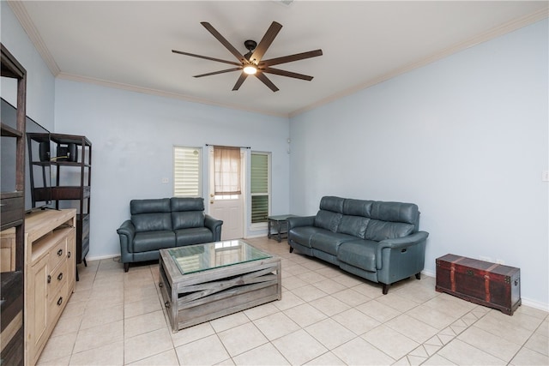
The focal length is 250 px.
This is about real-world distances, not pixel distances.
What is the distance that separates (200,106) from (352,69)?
9.63ft

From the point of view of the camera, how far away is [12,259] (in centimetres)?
147

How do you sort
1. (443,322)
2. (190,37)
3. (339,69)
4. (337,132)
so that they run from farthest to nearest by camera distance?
1. (337,132)
2. (339,69)
3. (190,37)
4. (443,322)

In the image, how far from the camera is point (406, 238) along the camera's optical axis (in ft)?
9.59

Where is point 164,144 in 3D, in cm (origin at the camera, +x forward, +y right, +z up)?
(455, -204, 71)

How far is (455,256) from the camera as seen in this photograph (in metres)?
2.91

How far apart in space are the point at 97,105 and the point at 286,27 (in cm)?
335

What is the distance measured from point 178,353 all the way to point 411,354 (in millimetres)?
1710

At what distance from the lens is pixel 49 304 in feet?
6.29

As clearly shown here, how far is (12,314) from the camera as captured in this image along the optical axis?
1293 millimetres

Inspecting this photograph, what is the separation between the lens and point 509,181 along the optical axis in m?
2.62

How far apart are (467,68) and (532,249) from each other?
211 centimetres

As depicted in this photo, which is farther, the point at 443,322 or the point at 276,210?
the point at 276,210

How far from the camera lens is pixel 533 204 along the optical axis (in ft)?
8.13

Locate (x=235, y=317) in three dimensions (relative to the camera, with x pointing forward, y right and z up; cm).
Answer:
(231, -37, -126)

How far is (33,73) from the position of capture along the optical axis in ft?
9.50

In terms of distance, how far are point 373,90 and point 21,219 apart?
14.4ft

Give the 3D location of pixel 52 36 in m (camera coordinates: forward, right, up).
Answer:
(2.82, -2.54, 1.68)

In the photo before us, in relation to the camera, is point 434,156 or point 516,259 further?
point 434,156

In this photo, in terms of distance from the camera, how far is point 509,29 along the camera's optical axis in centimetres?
260

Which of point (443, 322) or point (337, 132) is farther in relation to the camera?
point (337, 132)

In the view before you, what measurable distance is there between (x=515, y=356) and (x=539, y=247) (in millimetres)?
1251

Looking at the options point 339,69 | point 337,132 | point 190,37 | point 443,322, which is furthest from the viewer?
point 337,132
